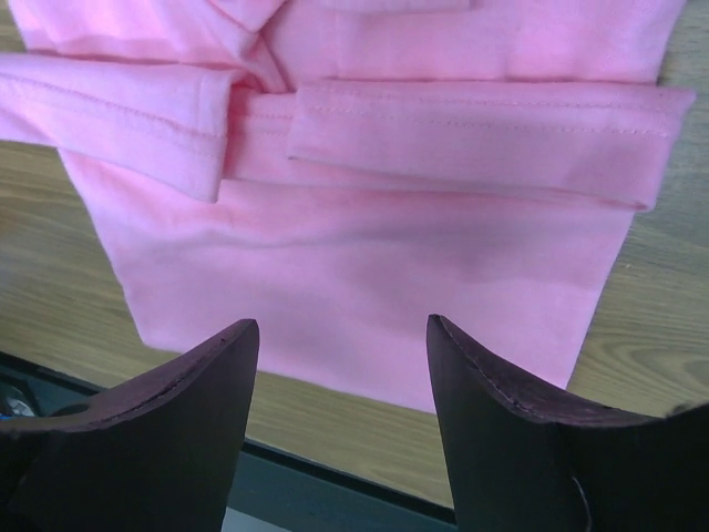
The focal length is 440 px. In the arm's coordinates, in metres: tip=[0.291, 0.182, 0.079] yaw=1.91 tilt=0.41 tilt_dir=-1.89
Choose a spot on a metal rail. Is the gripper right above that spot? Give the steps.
Metal rail: at (331, 488)
Where the gripper would land: (379, 254)
Error right in the picture ≈ -0.042 m
Error up in the picture ≈ -0.249 m
Picture right, in the arm's axes = (cos(yaw), sin(yaw)) = (cos(1.91), sin(1.91)) = (-0.333, 0.943)
Picture up, in the arm's axes = (-sin(yaw), cos(yaw)) = (-0.943, -0.333)
Move = error right · picture right + error up · picture up = -0.042 · (-0.333, 0.943) + (-0.249) · (-0.943, -0.333) = (0.249, 0.043) m
Goal = tip + move = (0.291, 0.182) + (0.249, 0.043) = (0.540, 0.225) m
Length of the move = √(0.249² + 0.043²) = 0.253 m
Lined up (within 0.02 m)? 0.253 ≥ 0.02, so no
